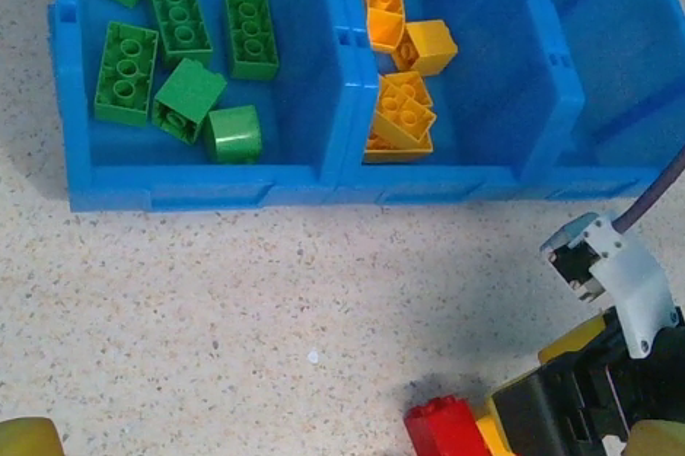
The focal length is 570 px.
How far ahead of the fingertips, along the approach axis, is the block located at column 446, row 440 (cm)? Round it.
Approx. 19 cm.
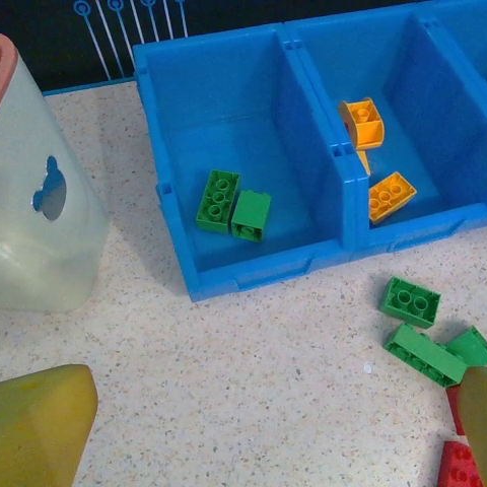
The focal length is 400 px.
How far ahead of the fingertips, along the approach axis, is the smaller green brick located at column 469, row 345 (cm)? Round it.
Approx. 20 cm.
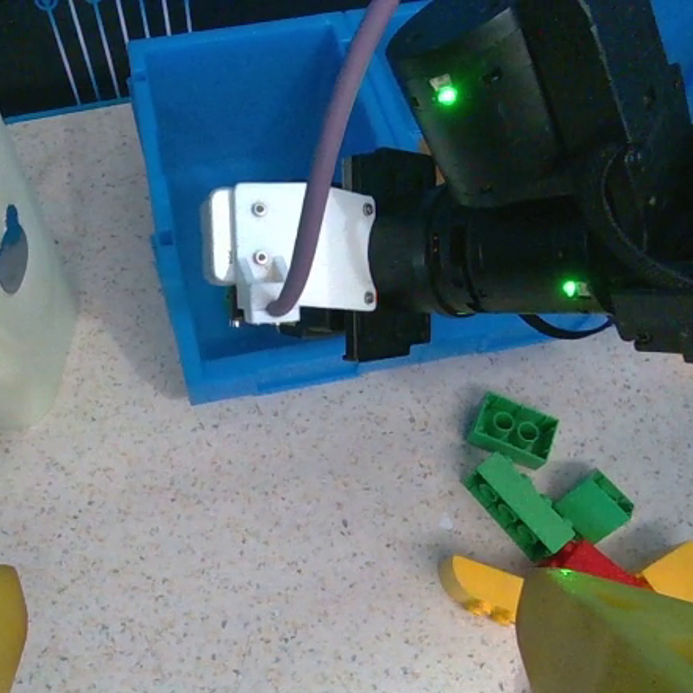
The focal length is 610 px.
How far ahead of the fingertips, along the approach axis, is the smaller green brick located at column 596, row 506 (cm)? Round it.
Approx. 22 cm.
